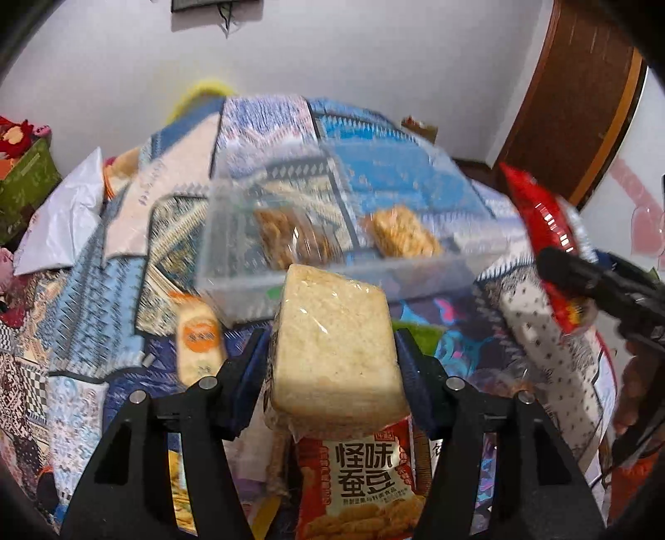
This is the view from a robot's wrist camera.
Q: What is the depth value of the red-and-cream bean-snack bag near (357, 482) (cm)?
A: about 11.0 cm
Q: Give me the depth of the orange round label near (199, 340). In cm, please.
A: about 16.6 cm
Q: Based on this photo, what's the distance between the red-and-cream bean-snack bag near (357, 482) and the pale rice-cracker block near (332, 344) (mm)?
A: about 98 mm
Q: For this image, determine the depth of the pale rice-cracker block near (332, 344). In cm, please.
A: about 9.7 cm
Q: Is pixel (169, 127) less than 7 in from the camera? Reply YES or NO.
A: NO
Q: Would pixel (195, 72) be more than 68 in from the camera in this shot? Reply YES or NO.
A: NO
